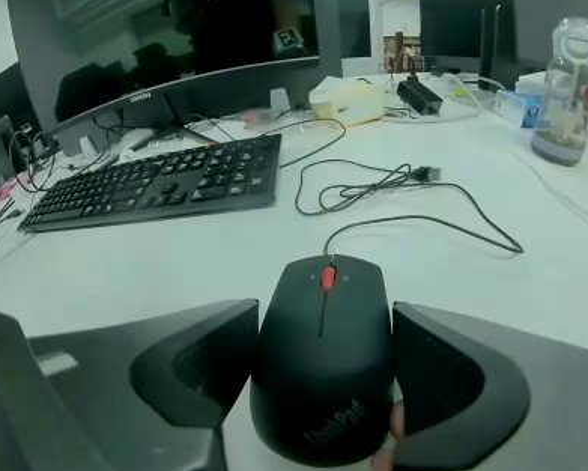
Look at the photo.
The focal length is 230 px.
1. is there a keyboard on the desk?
yes, there is
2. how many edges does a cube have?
twelve edges
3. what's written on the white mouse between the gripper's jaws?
the mouse is actually black, and it says thinkpad.
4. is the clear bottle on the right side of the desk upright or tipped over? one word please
upright
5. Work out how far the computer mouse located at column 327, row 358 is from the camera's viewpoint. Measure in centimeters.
8.7 cm
